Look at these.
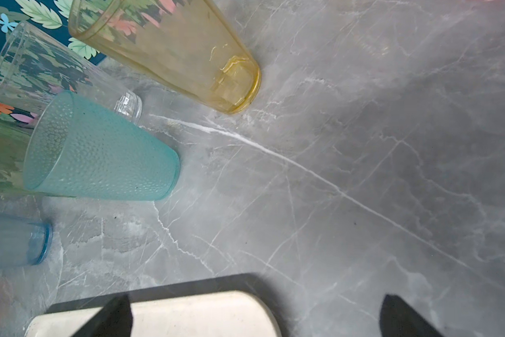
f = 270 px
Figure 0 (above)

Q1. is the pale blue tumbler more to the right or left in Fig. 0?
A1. left

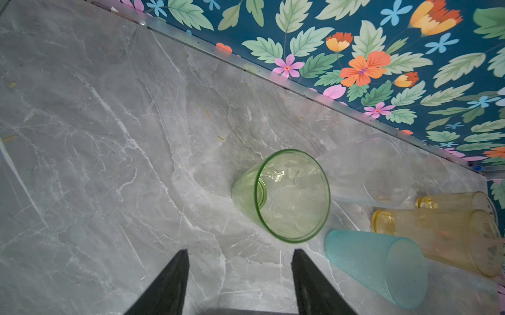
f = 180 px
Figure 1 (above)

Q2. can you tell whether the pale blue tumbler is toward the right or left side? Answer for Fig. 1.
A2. right

